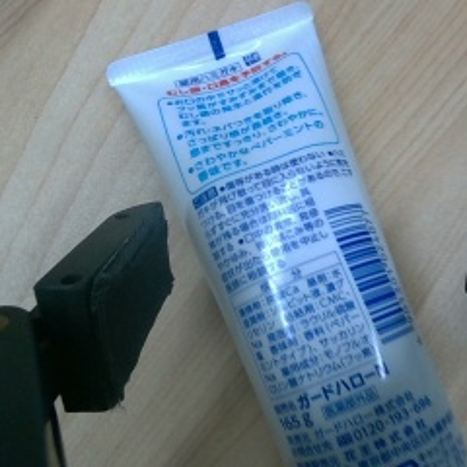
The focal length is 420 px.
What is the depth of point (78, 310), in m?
0.067
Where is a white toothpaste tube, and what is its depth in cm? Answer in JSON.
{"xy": [226, 92], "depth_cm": 11.0}
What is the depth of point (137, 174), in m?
0.125
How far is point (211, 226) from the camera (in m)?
0.098
